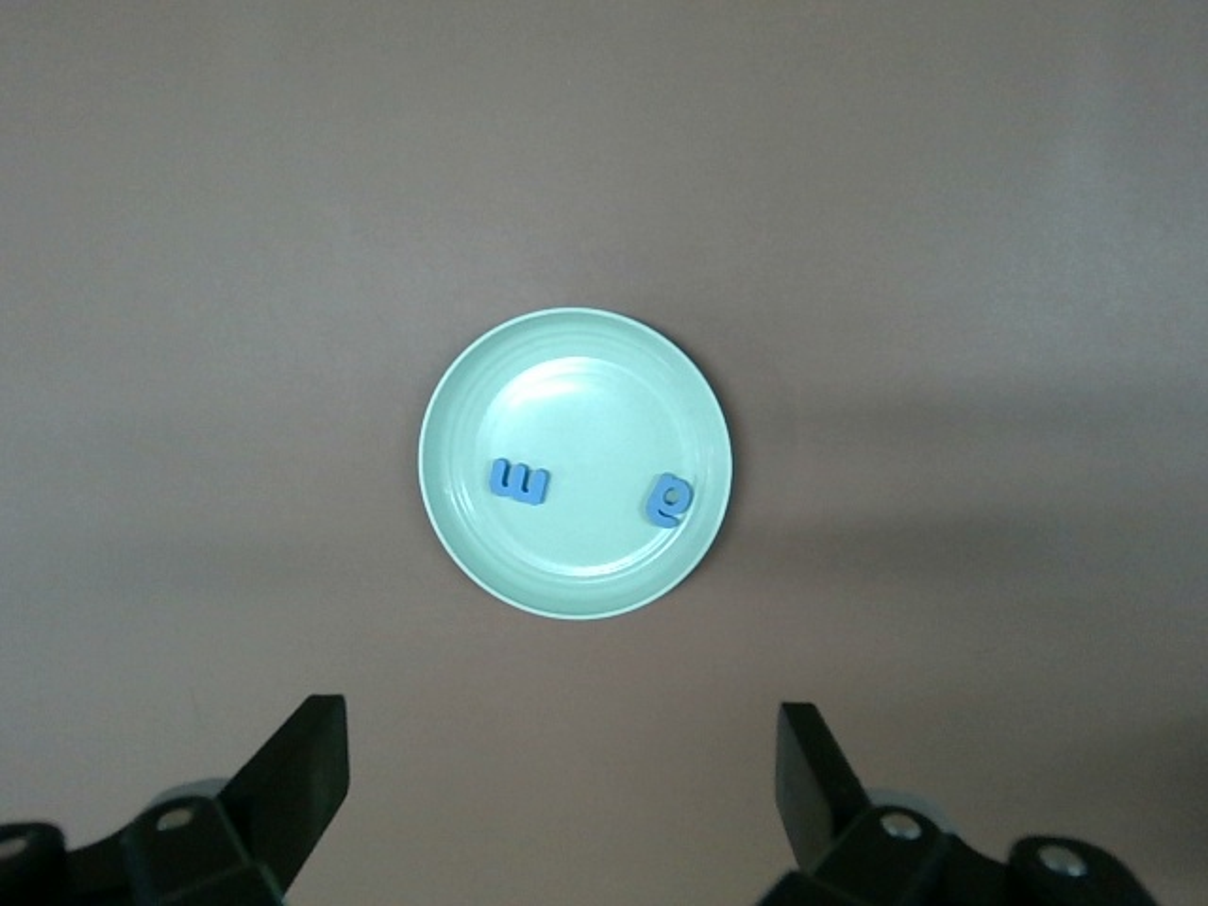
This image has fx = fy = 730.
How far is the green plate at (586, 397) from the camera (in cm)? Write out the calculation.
True span ~ 19.8 cm
Opposite edges: (419, 463), (731, 463)
Span in the image = 731 - 419 = 312 px
Depth = focal length * true span / span in the image = 730 * 19.8 / 312 = 46.3 cm
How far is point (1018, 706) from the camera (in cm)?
48.3
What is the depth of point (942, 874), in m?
0.10
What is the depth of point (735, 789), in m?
0.51
